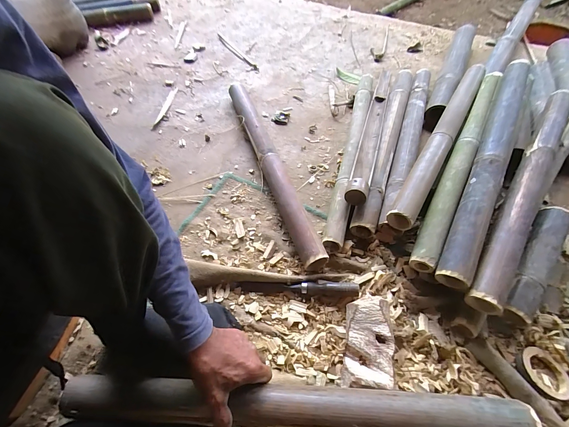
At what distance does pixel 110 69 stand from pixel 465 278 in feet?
4.102

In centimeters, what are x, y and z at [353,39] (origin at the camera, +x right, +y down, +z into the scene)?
(28.1, -70.7, 109.6)

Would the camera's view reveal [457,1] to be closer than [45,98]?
No

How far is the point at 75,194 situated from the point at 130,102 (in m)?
0.882

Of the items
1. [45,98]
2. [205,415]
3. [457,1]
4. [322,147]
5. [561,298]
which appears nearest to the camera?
[45,98]

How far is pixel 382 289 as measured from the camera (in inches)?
21.22

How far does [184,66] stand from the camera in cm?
99.4

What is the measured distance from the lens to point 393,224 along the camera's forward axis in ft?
1.805

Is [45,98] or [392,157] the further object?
[392,157]

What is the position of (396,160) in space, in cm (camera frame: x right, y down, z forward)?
(27.7, -13.3, 67.9)

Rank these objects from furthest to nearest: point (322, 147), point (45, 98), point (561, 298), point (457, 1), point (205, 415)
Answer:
point (457, 1), point (322, 147), point (561, 298), point (205, 415), point (45, 98)

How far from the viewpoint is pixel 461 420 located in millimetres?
351

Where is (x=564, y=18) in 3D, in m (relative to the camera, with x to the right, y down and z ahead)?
(1.576, -1.100, 1.555)

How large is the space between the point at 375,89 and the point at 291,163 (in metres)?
0.405

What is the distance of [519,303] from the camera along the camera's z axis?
1.591 feet

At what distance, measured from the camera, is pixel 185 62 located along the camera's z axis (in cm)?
100.2

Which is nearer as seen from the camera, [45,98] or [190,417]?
[45,98]

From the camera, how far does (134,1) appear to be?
1180 millimetres

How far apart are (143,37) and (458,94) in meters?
1.183

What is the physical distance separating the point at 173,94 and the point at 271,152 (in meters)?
0.476

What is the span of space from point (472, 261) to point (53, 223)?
563 mm

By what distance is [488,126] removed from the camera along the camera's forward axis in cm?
63.3

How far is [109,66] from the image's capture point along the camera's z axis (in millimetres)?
982
